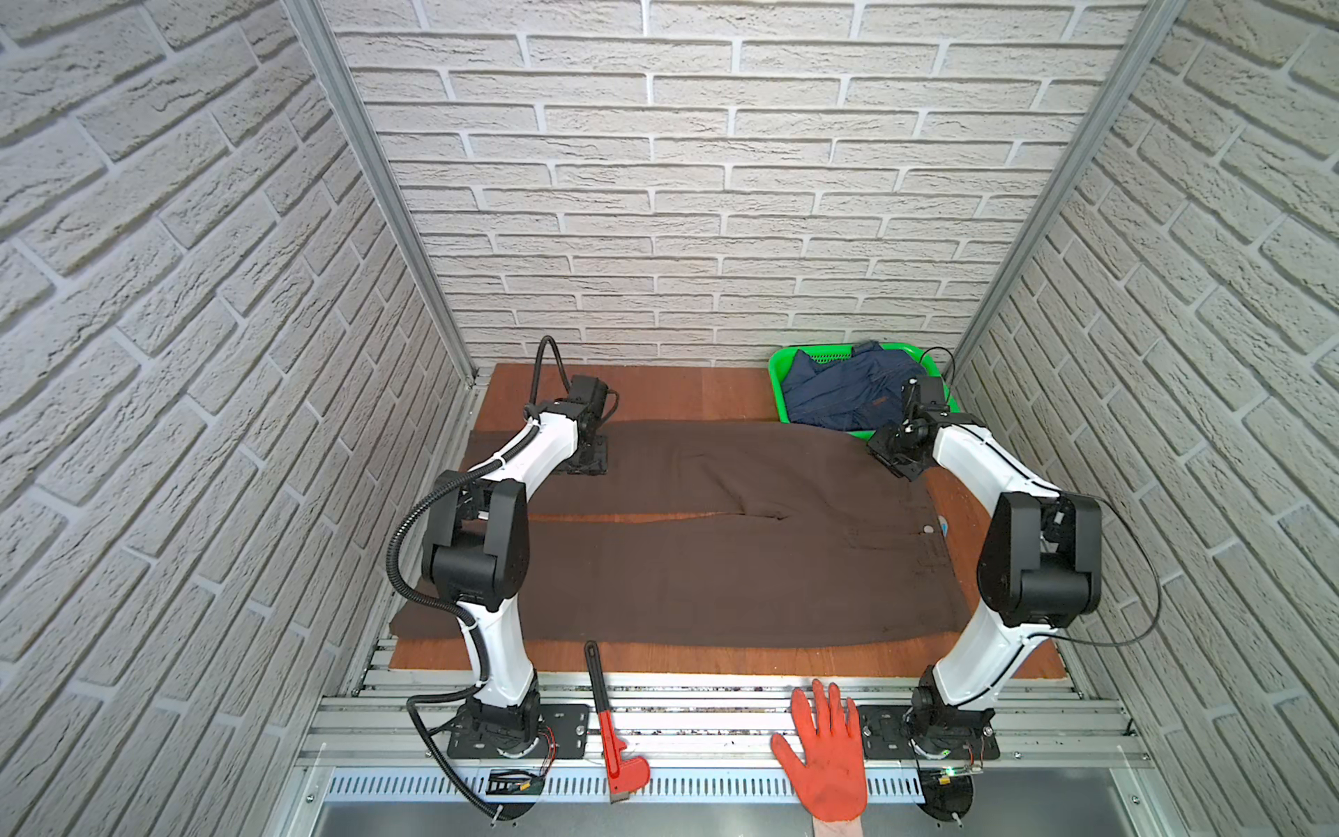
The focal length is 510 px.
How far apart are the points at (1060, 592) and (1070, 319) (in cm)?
61.7
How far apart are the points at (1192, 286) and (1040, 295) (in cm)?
31.4
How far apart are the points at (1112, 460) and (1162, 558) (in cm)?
15.9
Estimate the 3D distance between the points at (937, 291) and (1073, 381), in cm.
33.7
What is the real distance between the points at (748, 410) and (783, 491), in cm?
24.6
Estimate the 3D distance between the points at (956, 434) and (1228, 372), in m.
0.33
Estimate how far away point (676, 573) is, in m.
0.91
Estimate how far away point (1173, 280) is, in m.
0.70
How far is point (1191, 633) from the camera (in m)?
0.68
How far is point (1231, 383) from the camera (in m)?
0.62
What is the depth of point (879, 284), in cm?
110.9
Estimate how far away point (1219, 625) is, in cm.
64.1
